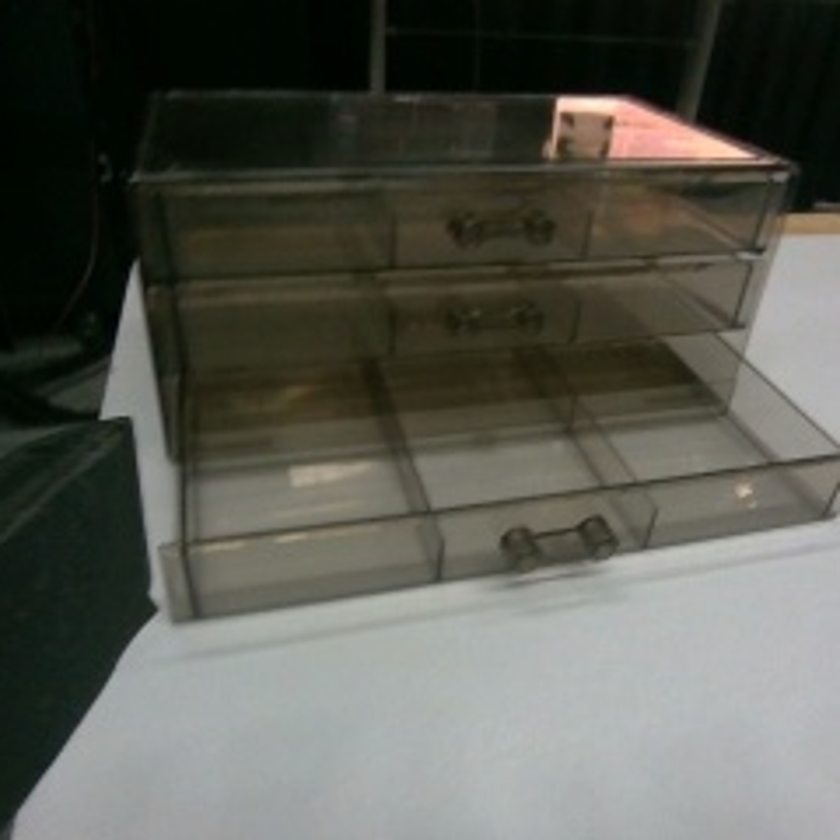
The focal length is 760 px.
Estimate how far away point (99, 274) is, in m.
1.567
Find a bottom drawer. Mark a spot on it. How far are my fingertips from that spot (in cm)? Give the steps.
Where the fingertips would meet: at (505, 471), depth ≈ 11.4 cm
Bottom drawer: at (393, 474), depth ≈ 28.4 cm
Forward = object depth - fingertip depth = 28.4 - 11.4 = 17.0 cm
Right of the fingertips ≈ -2.7 cm
Down from the fingertips ≈ 1.2 cm
Straight-line distance = sqrt(forward^2 + right^2 + down^2) = sqrt(17.0^2 + (-2.7)^2 + 1.2^2) = 17.3 cm
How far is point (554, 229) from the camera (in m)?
0.268
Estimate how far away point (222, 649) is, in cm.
21.7
